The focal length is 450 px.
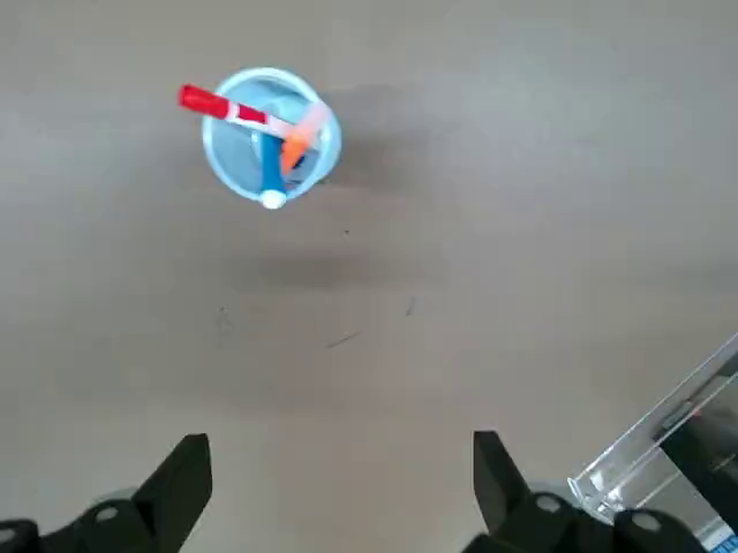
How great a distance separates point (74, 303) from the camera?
47.4cm

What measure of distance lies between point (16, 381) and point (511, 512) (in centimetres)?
60.3

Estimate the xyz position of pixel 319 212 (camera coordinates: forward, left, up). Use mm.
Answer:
(425, 48, 63)

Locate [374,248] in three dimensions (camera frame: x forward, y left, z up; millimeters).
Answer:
(430, -3, 29)

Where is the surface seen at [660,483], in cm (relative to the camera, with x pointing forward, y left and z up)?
(47.6, -31.1, -22.0)

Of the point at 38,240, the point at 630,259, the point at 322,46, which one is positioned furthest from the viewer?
the point at 38,240

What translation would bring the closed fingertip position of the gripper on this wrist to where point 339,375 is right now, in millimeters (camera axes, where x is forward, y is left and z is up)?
(317, 24, -48)

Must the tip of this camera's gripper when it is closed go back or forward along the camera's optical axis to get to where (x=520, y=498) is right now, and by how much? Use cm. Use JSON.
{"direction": "back", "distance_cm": 5.3}

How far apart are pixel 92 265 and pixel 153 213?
93 millimetres

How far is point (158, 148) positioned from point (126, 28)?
0.104 m

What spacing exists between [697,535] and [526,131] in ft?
1.294

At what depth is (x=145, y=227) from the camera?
0.444 meters

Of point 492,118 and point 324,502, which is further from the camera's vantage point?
point 324,502

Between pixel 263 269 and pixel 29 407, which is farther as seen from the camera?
pixel 29 407

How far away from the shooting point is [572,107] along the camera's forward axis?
0.381m

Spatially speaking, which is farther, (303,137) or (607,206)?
(607,206)

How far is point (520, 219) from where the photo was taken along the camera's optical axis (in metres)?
0.411

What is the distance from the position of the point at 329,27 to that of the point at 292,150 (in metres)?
0.127

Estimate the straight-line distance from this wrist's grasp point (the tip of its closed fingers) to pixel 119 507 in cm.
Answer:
7.4

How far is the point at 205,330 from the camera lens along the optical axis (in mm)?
470

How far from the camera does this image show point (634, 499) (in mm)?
485

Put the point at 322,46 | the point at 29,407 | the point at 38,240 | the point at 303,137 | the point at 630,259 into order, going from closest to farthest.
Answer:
the point at 303,137
the point at 322,46
the point at 630,259
the point at 38,240
the point at 29,407

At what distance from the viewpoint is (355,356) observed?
18.30 inches

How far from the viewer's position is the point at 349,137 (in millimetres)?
403

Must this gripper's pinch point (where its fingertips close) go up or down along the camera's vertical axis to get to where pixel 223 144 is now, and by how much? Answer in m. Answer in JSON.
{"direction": "up", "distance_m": 0.153}

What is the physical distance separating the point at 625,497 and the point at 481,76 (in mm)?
464

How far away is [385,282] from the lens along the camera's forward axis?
439 millimetres
